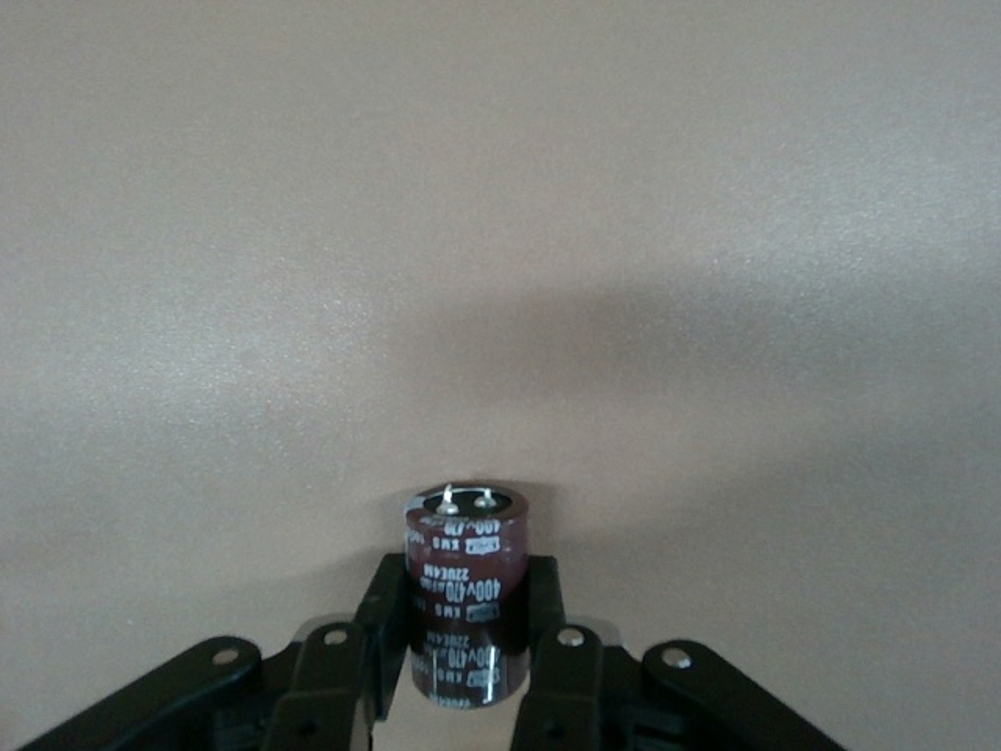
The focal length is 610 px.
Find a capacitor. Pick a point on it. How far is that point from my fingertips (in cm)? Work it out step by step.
Where the fingertips would meet: at (467, 611), depth ≈ 16.4 cm
Capacitor: at (466, 528), depth ≈ 13.3 cm
Forward = object depth - fingertip depth = 13.3 - 16.4 = -3.1 cm
Right of the fingertips ≈ 0.2 cm
Down from the fingertips ≈ -3.0 cm
Total distance = √(forward² + right² + down²) = √((-3.1)² + 0.2² + (-3.0)²) = 4.3 cm
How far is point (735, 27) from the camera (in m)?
0.160
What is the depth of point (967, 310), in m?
0.164
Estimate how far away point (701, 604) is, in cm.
17.0
